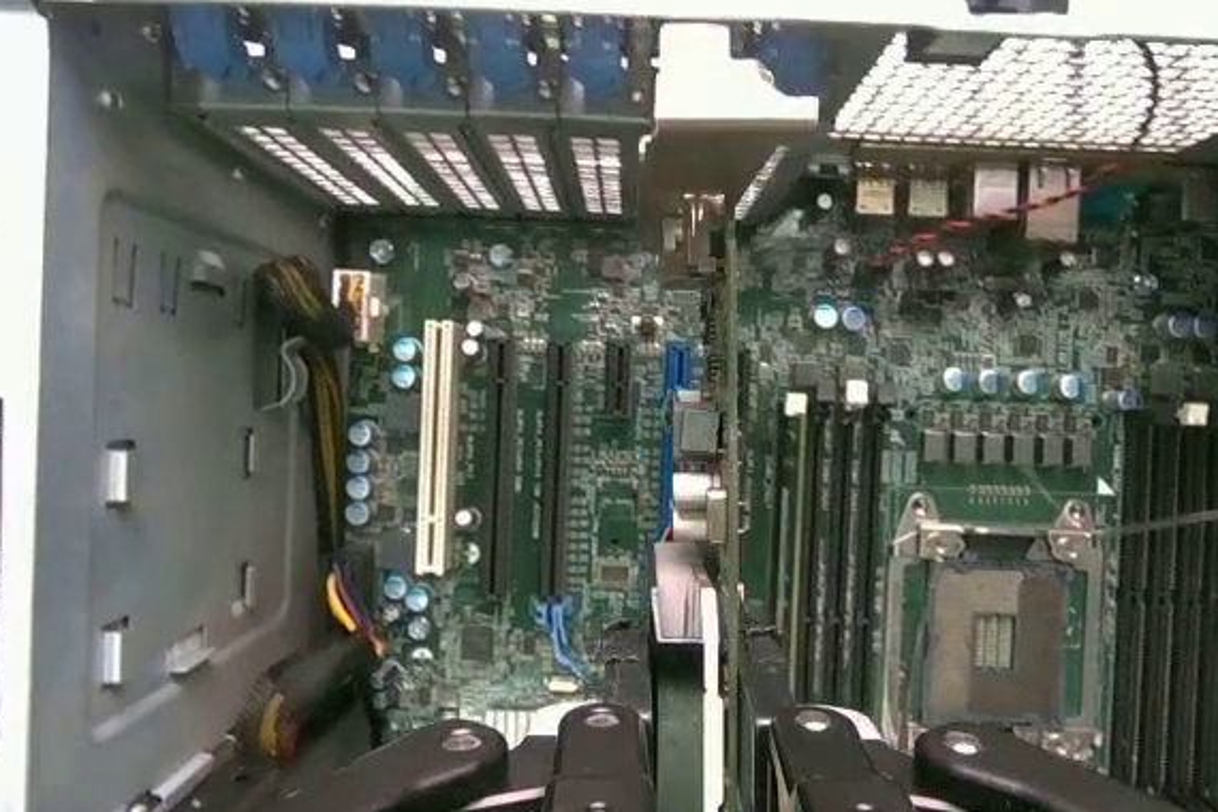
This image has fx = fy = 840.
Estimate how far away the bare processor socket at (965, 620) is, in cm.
30.0
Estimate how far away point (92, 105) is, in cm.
16.3
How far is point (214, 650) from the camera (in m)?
0.221
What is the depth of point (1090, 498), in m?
0.296
